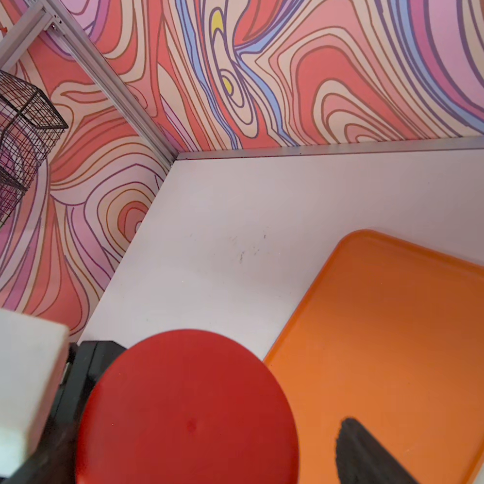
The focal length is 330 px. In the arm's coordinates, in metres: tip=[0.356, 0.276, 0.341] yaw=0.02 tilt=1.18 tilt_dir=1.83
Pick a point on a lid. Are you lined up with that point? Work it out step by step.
Lid: at (185, 439)
Spot straight below the gripper: (214, 437)
Offset right in the image ≈ -0.002 m
Offset up in the image ≈ -0.002 m
Image right, in the arm's axes = (cos(yaw), sin(yaw)) = (cos(0.02), sin(0.02)) = (1.000, 0.020)
Image up, in the arm's axes = (-sin(yaw), cos(yaw)) = (-0.020, 1.000)
Move = offset right × image right + offset up × image up = -0.002 × (1.000, 0.020) + (-0.002) × (-0.020, 1.000) = (-0.002, -0.002) m
Target = tip + move = (0.356, 0.276) + (-0.002, -0.002) = (0.354, 0.274) m
Distance to move = √((-0.002)² + (-0.002)²) = 0.003 m
Lined up (within 0.02 m)? 0.003 < 0.02, so yes
